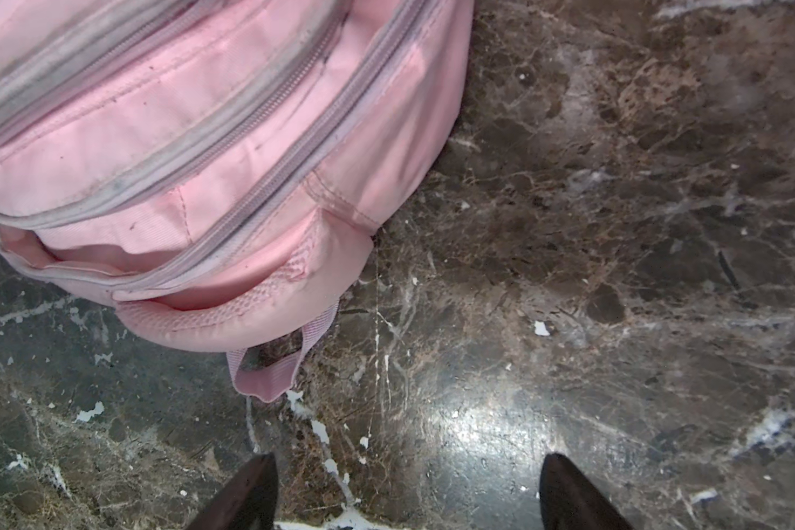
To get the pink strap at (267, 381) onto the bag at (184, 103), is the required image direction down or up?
up
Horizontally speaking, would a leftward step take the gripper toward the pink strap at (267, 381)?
yes
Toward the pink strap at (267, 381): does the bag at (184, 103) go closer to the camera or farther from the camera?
farther
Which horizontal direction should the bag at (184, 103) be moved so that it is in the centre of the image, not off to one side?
right
